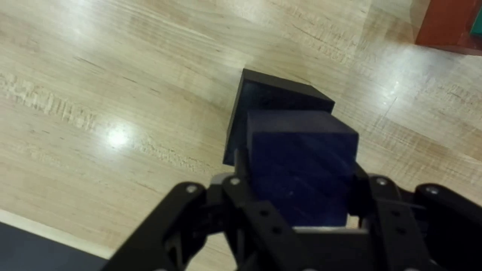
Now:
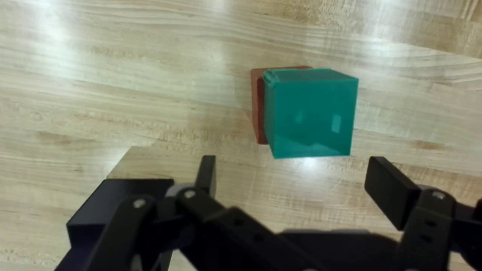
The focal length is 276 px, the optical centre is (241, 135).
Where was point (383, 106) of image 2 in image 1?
out of view
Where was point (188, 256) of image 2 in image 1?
on the gripper
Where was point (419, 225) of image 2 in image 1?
on the gripper
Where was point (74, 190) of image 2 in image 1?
[206, 73]
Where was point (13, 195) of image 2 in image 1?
[141, 63]
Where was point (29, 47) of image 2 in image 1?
out of view
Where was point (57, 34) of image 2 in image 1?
out of view
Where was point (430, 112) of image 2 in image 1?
out of view
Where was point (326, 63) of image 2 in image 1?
out of view
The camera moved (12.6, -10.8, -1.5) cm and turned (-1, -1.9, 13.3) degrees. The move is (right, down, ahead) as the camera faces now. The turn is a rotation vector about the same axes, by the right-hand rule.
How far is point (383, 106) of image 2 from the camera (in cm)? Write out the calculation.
In image 1: out of view, so can't triangulate
Depth ≈ 24.7 cm
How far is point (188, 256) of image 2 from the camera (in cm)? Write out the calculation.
In image 1: it moves with the camera, so can't triangulate
Depth ≈ 11.2 cm
